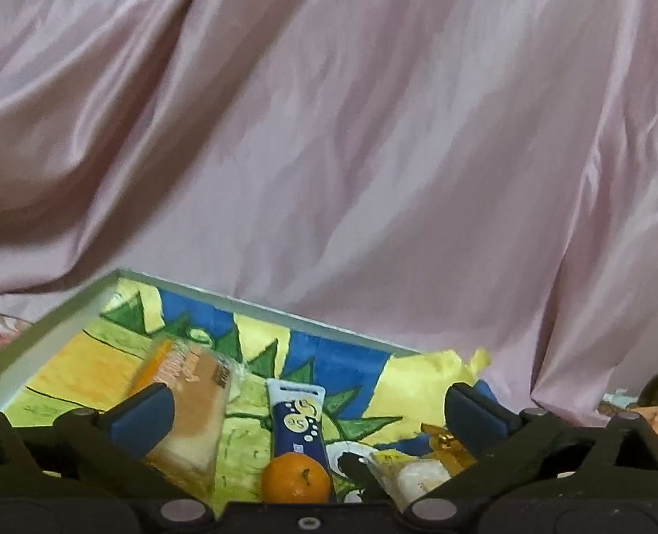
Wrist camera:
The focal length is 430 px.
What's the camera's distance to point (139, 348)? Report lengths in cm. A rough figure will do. roughly 32 cm
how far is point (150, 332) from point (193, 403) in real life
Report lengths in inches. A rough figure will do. roughly 7 in
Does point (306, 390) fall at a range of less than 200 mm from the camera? no
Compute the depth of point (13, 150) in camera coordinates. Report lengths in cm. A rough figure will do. roughly 26 cm
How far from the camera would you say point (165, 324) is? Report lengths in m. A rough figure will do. roughly 0.36 m
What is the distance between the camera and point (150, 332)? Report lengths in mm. roughly 348 mm
